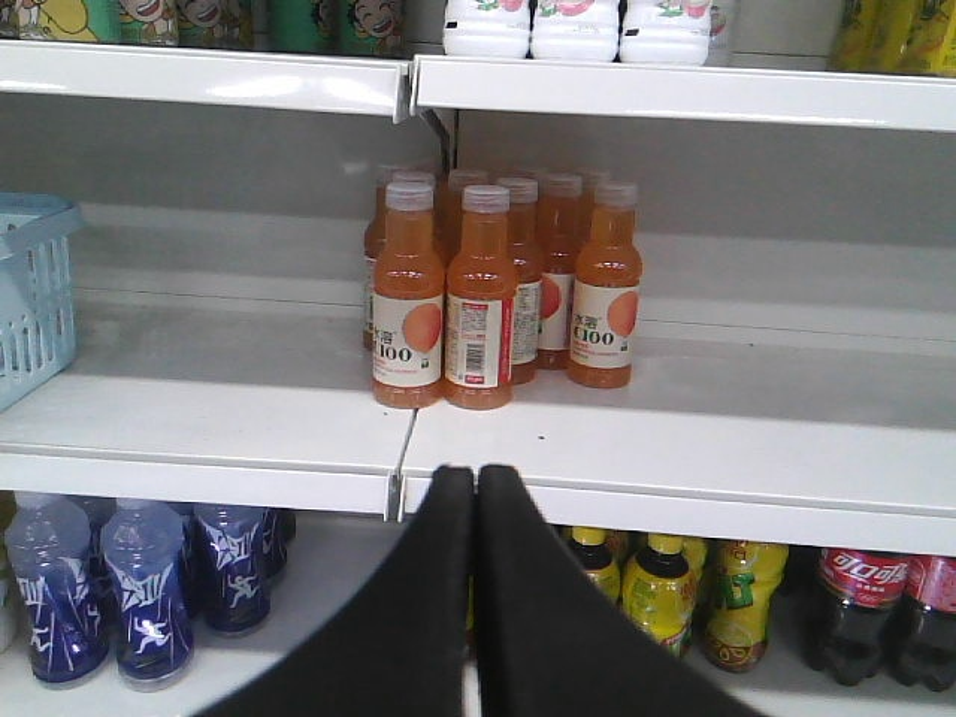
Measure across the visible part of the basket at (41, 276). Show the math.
Actual span ≈ 17.5 cm
Edge pixels: (41, 194), (41, 383)
Span in the image = 383 - 194 = 189 px
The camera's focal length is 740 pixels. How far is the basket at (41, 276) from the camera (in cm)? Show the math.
Depth = focal length * actual span / span in the image = 740 * 17.5 / 189 = 68.5 cm
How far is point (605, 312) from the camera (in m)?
0.70
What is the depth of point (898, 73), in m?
0.62
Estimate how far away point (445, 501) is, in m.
0.10
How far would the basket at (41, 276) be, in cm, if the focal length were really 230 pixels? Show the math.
Depth = focal length * actual span / span in the image = 230 * 17.5 / 189 = 21.3 cm
